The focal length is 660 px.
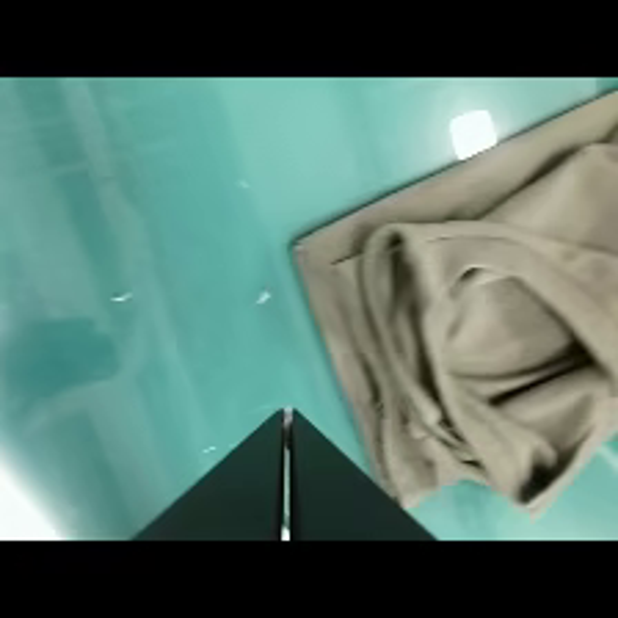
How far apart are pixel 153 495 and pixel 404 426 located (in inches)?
6.15

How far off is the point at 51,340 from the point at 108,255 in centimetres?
5.2

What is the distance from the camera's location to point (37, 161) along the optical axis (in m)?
0.320

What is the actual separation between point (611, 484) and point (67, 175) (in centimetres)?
41.6

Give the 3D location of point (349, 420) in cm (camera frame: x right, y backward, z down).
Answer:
(3.6, -39.8, 6.1)

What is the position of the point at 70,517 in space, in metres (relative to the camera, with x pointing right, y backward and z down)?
(-0.112, -0.340, 0.102)

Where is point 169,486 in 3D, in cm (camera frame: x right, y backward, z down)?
(-6.4, -35.8, 9.1)

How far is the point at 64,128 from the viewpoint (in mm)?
324

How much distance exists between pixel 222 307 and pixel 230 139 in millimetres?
91

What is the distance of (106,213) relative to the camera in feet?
1.099

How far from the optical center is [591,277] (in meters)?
0.419

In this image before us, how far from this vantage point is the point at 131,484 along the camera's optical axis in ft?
1.150

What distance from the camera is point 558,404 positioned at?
0.427m

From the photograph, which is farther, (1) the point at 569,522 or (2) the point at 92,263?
(1) the point at 569,522

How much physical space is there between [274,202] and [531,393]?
209 mm

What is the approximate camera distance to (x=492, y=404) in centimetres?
42.4

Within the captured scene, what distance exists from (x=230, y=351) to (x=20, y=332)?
0.108m

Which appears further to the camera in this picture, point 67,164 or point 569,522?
point 569,522

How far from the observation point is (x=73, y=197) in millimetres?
328

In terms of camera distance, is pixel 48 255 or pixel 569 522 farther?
pixel 569 522

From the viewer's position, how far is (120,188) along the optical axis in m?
0.337
